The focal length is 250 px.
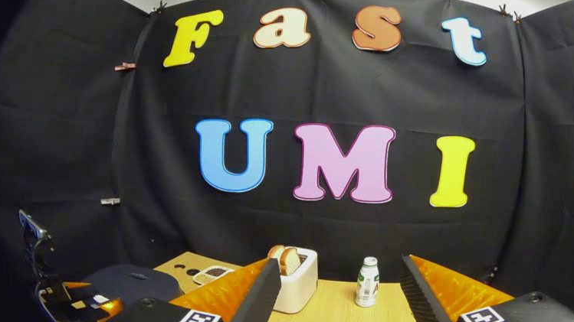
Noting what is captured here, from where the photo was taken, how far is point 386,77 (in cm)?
83.3

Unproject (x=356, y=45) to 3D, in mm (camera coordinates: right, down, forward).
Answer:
(258, -527, 856)

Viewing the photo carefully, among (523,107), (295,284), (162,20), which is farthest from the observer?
(162,20)

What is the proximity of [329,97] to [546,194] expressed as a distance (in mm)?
1006

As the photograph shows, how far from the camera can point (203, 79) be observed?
0.897m

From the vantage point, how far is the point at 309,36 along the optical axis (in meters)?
0.875

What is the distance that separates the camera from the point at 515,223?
0.674m

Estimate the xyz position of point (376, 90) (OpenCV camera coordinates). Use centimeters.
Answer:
(32.6, -30.0, 83.9)

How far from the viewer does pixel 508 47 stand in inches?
26.75

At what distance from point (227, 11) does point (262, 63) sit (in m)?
0.361

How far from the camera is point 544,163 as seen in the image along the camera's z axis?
57.4cm

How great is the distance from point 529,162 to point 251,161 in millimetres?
1150

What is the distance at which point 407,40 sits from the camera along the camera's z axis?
2.657 feet

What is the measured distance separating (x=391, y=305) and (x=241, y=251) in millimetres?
619

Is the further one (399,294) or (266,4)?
(266,4)

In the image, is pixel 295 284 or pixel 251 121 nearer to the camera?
pixel 295 284

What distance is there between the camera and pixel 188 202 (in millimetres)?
927

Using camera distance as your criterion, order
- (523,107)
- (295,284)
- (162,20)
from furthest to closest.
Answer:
(162,20) → (523,107) → (295,284)

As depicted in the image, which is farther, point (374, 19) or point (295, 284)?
point (374, 19)

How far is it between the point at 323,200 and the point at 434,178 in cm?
42.9

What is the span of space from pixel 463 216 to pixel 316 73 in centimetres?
87.2

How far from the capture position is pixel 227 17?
0.874m

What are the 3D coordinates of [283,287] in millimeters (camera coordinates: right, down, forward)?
(-29, 382, 577)
